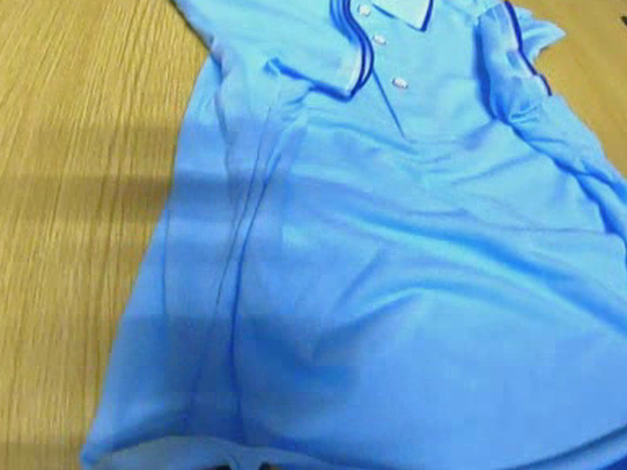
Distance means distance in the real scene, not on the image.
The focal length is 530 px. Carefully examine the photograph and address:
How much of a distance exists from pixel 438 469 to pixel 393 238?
12.2 cm

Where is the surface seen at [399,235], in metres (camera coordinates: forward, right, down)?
(0.250, 0.042, 0.000)

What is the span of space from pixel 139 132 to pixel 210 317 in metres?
0.123

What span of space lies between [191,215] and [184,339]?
0.066 m

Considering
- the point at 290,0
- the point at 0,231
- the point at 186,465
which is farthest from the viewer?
the point at 290,0

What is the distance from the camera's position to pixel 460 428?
20.5cm

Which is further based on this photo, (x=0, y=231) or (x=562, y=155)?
(x=562, y=155)

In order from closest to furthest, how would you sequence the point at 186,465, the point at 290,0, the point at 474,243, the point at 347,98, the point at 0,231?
the point at 186,465, the point at 0,231, the point at 474,243, the point at 347,98, the point at 290,0

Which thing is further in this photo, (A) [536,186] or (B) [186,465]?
(A) [536,186]

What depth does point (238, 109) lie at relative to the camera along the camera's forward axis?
0.268 m

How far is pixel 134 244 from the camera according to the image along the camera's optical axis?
0.222 m

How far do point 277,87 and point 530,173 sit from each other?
0.163 m

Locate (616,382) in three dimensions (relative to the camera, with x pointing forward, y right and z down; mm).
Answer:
(234, 164, 85)

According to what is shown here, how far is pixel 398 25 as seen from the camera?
364mm

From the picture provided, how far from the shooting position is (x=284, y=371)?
0.661ft

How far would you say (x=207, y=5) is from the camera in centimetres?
31.9

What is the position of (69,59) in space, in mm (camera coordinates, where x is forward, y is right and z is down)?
(281, -147, -127)

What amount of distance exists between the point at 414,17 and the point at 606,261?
0.250 metres

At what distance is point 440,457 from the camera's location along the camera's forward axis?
19.5cm

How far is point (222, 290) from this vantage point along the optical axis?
216 millimetres

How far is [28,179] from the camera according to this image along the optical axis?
8.99 inches

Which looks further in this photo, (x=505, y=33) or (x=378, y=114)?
(x=505, y=33)

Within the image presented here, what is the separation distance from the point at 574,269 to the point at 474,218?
66mm
